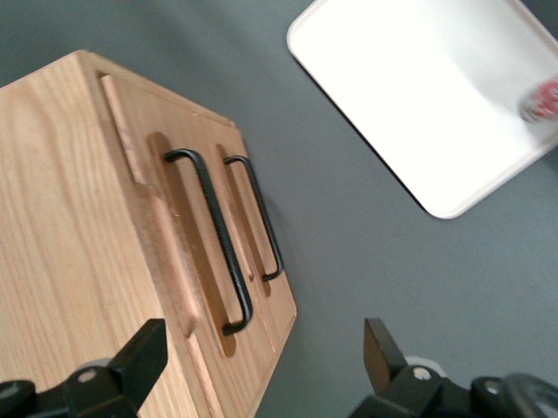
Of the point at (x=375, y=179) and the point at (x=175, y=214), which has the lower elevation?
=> point at (x=375, y=179)
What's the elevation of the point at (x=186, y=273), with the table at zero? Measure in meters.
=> 0.300
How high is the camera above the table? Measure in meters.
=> 0.544
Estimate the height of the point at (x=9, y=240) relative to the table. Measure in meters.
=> 0.336
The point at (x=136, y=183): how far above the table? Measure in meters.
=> 0.317
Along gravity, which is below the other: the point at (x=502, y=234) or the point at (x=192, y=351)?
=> point at (x=502, y=234)
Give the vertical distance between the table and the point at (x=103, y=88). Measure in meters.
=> 0.318
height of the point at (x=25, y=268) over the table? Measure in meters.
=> 0.337
